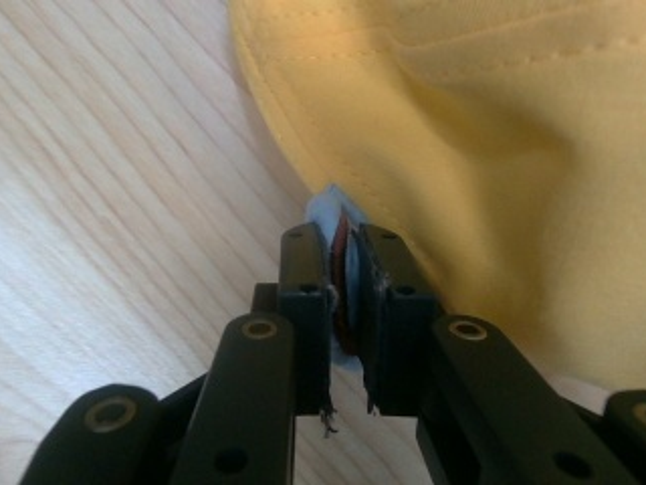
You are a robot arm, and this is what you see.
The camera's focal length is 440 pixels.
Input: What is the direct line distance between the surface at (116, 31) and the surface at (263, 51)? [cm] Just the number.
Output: 4.9
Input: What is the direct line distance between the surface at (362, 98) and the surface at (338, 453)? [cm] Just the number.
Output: 10.1
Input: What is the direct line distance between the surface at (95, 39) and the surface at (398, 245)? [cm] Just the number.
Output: 10.9
